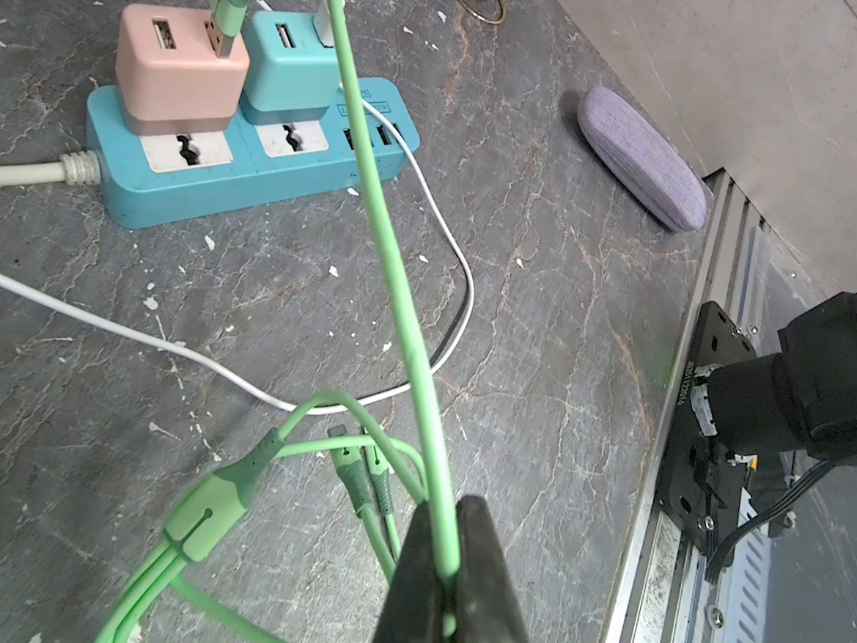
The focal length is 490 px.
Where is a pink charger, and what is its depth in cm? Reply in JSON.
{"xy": [180, 86], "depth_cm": 19.0}
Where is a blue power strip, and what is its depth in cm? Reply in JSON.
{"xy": [248, 166], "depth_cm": 23.0}
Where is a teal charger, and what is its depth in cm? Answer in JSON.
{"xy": [292, 77], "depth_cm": 21.7}
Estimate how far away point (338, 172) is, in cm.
26.8
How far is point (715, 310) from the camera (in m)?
0.44
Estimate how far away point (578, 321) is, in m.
0.35
